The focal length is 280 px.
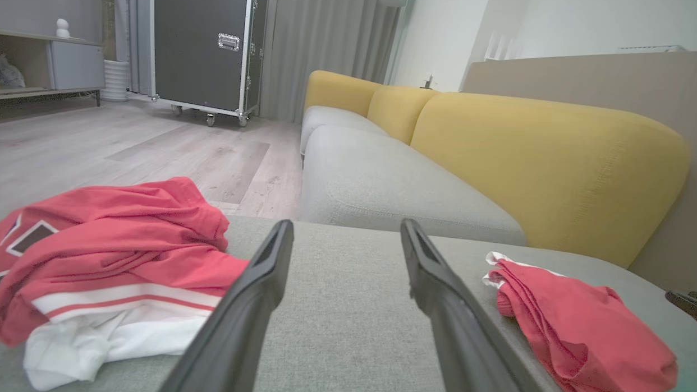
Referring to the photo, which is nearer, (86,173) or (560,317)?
(560,317)

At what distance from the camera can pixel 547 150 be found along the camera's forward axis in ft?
2.50

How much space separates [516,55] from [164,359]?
2173mm

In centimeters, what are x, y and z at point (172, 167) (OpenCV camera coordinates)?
(-90.2, -14.4, 138.2)

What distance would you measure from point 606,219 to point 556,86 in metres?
0.73

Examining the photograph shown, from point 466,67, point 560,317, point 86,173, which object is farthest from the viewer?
point 466,67

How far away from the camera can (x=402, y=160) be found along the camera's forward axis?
1.05 meters

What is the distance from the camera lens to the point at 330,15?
3126mm

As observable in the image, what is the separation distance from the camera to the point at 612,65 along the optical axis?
920 millimetres

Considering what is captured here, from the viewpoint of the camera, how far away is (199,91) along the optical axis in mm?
2225

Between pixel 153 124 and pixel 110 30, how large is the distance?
3.609ft

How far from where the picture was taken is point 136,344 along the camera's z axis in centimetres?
16.7

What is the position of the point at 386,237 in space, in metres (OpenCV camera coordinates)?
(0.057, 0.062, 0.409)

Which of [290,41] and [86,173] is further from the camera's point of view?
[290,41]

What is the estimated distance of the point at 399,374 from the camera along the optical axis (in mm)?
198

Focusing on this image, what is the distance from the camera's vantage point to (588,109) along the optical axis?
742mm

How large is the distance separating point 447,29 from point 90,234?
96.09 inches
